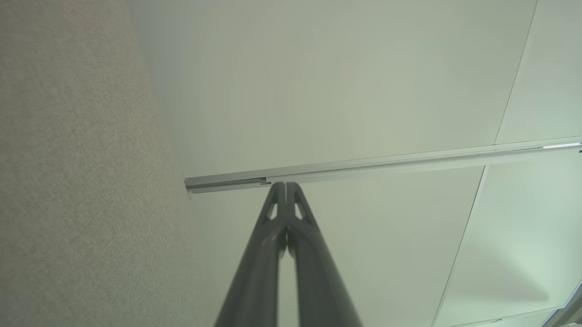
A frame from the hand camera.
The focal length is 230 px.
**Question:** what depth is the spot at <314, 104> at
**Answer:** About 26.1 inches.

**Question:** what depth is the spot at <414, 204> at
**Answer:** About 32.8 inches.

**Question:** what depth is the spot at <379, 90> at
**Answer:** About 26.1 inches.

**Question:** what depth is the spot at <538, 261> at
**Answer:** About 40.4 inches.

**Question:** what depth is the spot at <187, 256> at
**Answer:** About 13.9 inches.

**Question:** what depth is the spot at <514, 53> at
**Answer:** About 25.3 inches.

